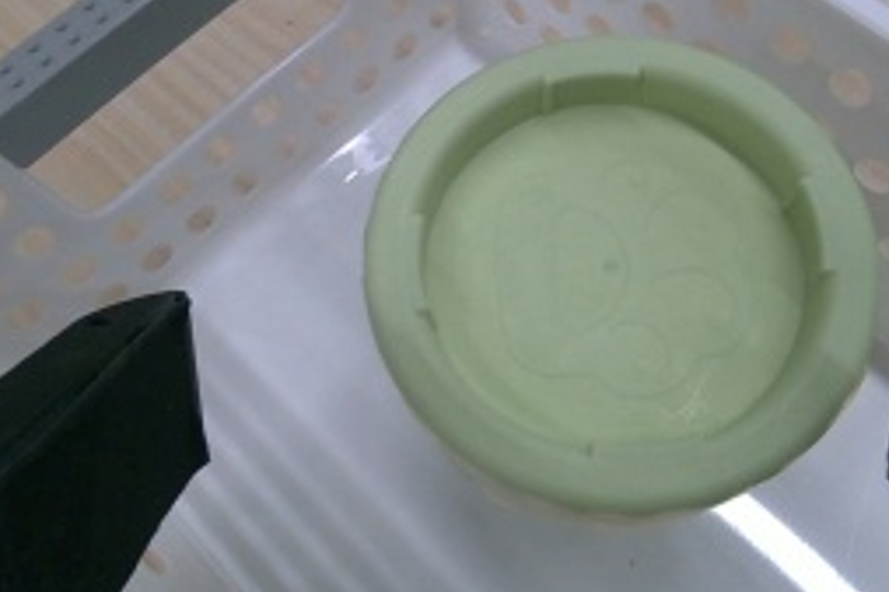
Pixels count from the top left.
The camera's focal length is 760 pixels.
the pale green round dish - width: 7.7 cm.
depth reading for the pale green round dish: 12.7 cm.
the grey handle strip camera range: 13.6 cm.
